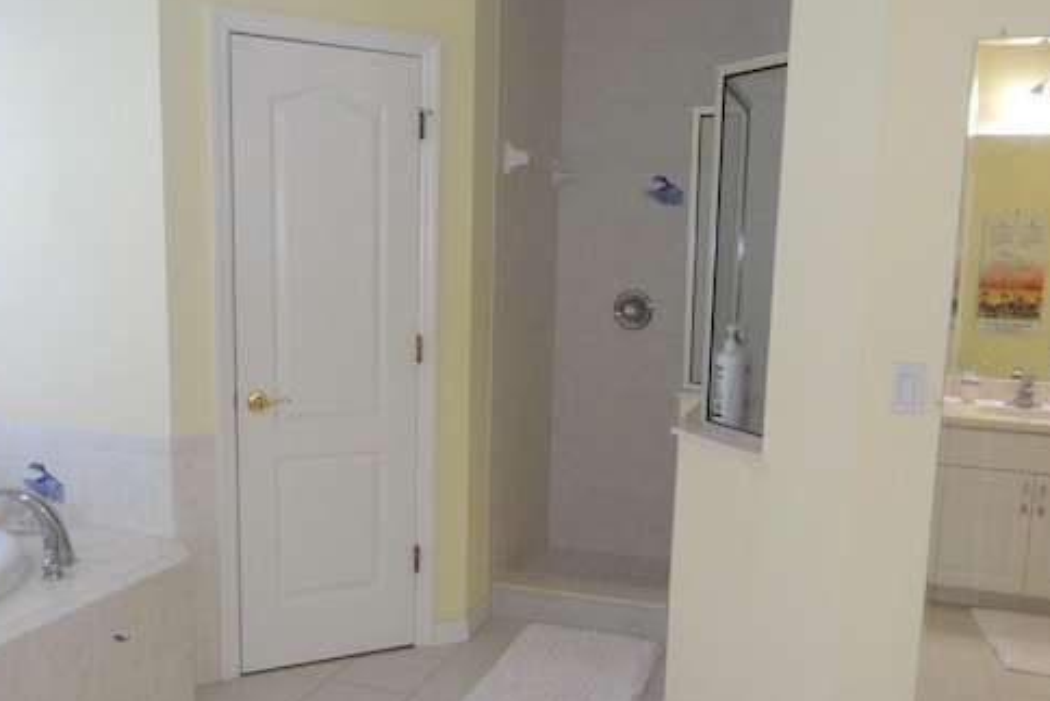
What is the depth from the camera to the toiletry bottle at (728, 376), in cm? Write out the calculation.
Edge pixels: (733, 324), (725, 426)
Real size parallel to the image plane ≈ 30.0 cm
Size in pixels = sqrt((733 - 725)^2 + (426 - 324)^2) = 102 px
Focal length ≈ 940 px
Depth = focal length * real size / size in pixels = 940 * 30.0 / 102 = 276.5 cm
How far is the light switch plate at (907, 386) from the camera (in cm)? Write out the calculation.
Edge pixels: (909, 363), (906, 415)
Real size parallel to the image plane ≈ 11.6 cm
Size in pixels = sqrt((909 - 906)^2 + (415 - 363)^2) = 52 px
Depth = focal length * real size / size in pixels = 940 * 11.6 / 52 = 209.7 cm
